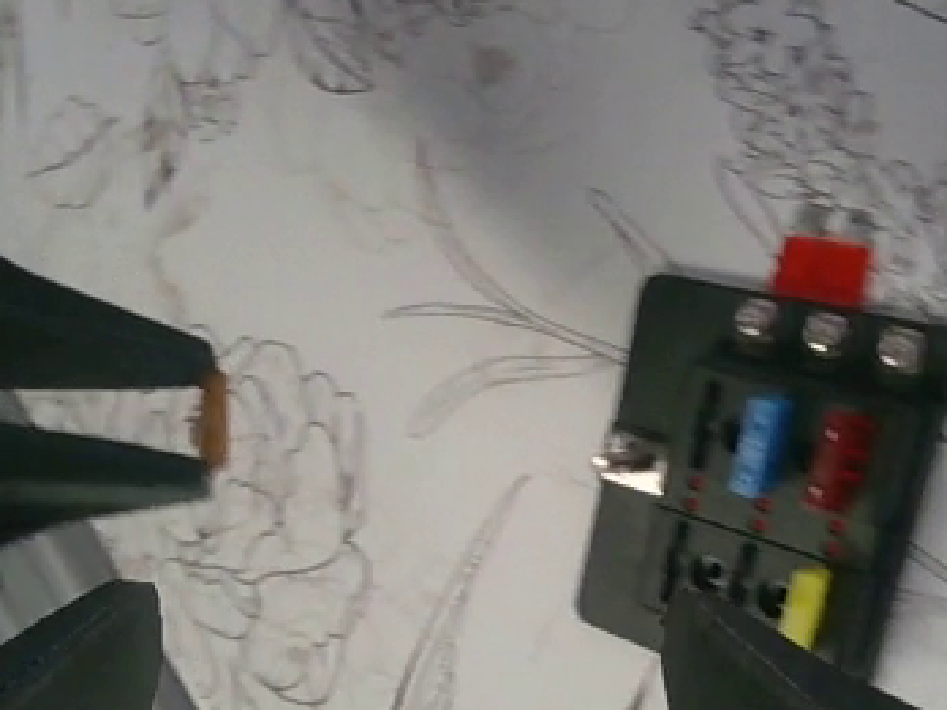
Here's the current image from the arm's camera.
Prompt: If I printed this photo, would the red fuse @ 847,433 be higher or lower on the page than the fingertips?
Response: The red fuse @ 847,433 is higher in the photo.

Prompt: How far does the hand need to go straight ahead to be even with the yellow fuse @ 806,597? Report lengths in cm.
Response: It's 3.1 cm.

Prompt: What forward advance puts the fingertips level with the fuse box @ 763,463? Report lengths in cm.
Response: 5.1 cm or so.

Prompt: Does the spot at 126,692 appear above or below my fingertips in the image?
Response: In the image, the spot at 126,692 is below the fingertips.

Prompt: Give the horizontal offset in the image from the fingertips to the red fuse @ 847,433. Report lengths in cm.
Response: Should be 8.3 cm right.

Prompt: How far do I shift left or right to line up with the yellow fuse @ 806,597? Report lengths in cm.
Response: 7.8 cm right, approximately.

